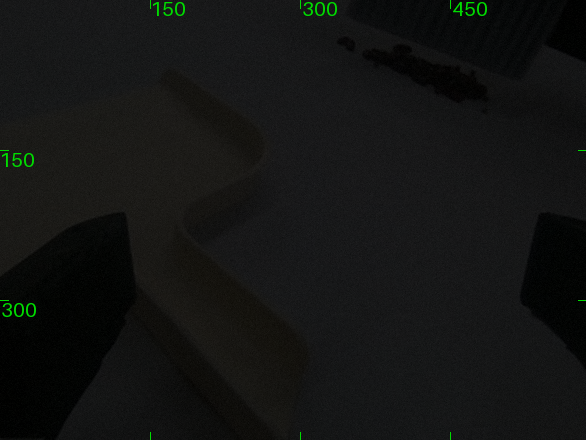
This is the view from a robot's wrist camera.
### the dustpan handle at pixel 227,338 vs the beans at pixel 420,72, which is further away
the beans

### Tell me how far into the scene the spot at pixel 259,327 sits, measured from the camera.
13.4 cm

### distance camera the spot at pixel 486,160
27.0 cm

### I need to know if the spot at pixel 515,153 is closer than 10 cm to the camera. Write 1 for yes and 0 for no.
0

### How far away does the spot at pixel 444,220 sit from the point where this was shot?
21.0 cm

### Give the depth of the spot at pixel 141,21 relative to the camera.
30.1 cm

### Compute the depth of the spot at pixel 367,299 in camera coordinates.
16.1 cm

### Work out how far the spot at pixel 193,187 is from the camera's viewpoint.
18.1 cm

